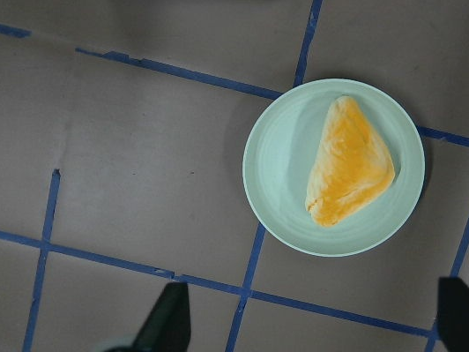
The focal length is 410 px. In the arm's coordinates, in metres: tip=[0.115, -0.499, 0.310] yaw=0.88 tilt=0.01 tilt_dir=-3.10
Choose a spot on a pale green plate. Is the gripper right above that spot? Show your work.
Pale green plate: at (279, 167)
Where the gripper would land: (294, 168)
Gap right in the image ≈ -0.016 m
Gap up in the image ≈ 0.002 m
Image right, in the arm's axes = (cos(yaw), sin(yaw)) = (cos(0.88), sin(0.88)) = (0.637, 0.771)
Image up, in the arm's axes = (-sin(yaw), cos(yaw)) = (-0.771, 0.637)
Move = gap right × image right + gap up × image up = -0.016 × (0.637, 0.771) + 0.002 × (-0.771, 0.637) = (-0.012, -0.011) m
New position = tip + move = (0.115, -0.499) + (-0.012, -0.011) = (0.103, -0.510) m
Distance to move = √((-0.012)² + (-0.011)²) = 0.016 m
Lined up (within 0.02 m)? 0.016 < 0.02, so yes
